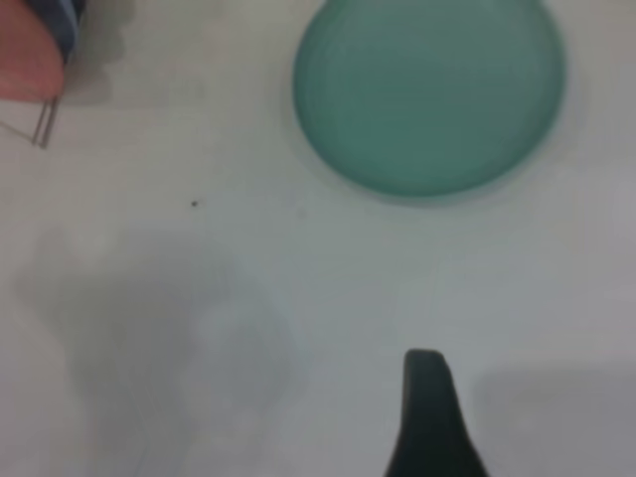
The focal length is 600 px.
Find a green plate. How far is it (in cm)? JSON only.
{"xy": [422, 96], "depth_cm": 47.1}
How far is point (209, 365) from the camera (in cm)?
45.7
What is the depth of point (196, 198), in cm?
49.5
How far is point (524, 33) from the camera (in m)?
0.465
